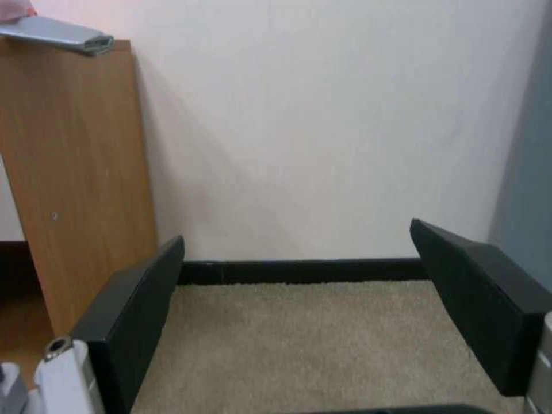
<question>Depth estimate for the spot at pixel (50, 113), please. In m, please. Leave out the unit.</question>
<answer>0.35</answer>
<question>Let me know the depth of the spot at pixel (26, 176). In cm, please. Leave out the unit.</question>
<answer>31</answer>
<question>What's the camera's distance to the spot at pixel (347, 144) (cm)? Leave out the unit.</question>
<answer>63</answer>
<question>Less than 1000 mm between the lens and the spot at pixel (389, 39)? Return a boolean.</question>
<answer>true</answer>
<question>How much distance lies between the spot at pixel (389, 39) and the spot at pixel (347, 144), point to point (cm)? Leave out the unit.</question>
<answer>18</answer>
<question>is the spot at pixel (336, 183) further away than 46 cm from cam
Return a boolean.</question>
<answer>true</answer>
